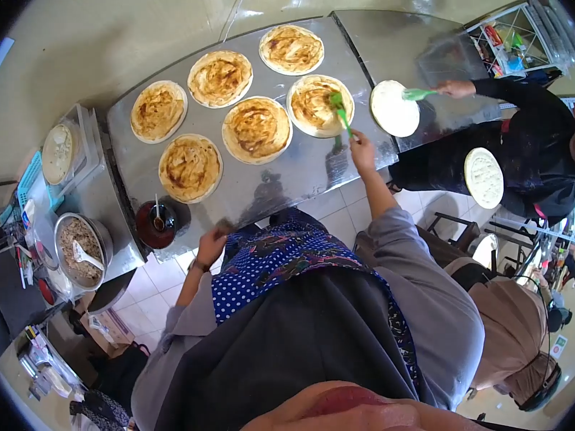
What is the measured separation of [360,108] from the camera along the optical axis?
63.6cm

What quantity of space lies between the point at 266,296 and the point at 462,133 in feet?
3.278

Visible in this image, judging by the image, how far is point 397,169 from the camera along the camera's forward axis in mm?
1419

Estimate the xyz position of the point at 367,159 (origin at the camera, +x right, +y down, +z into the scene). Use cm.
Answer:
(19.2, -13.6, 49.8)

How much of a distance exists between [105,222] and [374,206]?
79.6 cm

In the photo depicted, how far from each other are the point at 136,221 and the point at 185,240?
0.181 metres

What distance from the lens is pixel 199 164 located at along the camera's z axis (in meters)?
0.590

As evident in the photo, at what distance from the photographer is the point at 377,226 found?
438 mm

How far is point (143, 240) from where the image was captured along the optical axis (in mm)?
586

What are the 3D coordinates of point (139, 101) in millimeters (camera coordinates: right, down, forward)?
(-487, -366, 524)

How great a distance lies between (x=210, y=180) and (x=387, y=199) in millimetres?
473

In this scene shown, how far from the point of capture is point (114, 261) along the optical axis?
557mm

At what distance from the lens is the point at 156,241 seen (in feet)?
1.948

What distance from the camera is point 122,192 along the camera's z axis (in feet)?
1.929

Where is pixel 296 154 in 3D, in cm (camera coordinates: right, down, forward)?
(6.8, -48.6, 171.0)

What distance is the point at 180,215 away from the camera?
645 millimetres

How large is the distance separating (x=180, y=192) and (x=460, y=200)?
2.101 metres

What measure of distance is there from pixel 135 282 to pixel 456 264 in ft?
6.671
